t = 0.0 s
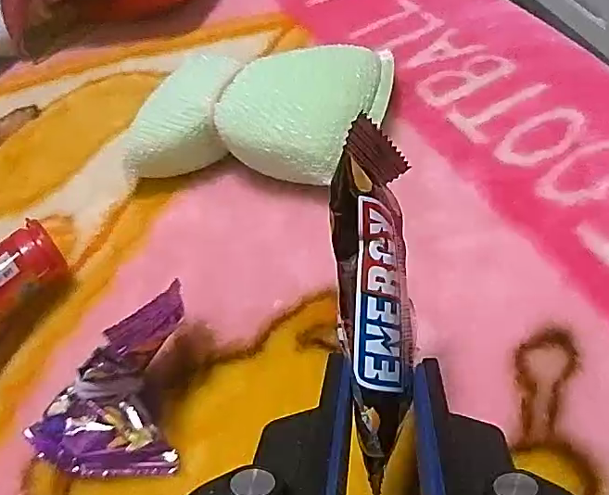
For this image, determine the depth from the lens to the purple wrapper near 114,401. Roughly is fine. 187 millimetres
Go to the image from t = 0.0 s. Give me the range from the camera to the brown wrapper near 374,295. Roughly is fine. 125 millimetres
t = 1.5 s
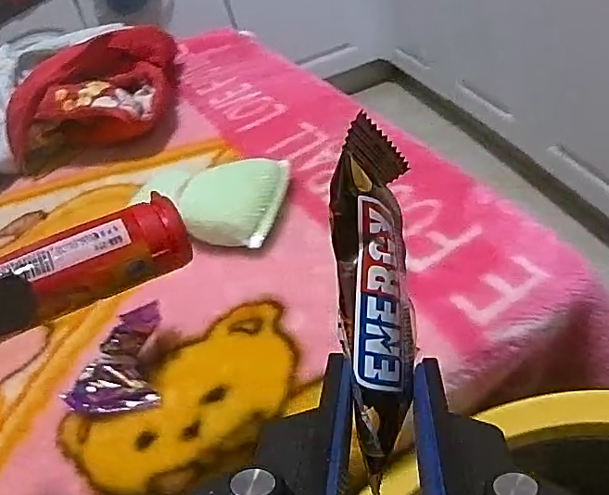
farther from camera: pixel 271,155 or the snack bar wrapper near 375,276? Pixel 271,155
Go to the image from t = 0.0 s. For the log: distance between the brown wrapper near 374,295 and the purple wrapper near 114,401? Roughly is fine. 112 millimetres
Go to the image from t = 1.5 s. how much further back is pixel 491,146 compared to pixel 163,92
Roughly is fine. 789 millimetres
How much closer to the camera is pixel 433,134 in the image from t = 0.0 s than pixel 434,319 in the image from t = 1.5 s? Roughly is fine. 46 millimetres
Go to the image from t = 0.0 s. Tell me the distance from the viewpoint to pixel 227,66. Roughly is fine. 274 millimetres
